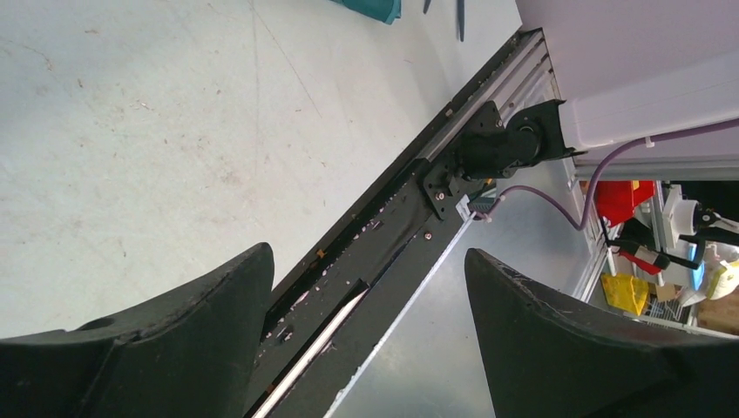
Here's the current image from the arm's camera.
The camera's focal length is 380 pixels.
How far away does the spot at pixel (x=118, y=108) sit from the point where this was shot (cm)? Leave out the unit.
27.0
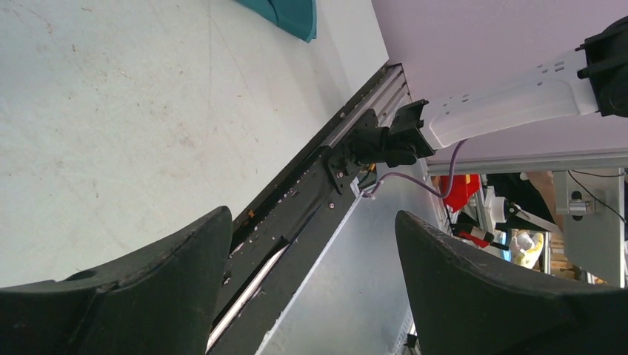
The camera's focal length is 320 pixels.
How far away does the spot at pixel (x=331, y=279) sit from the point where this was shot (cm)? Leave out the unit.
51.8
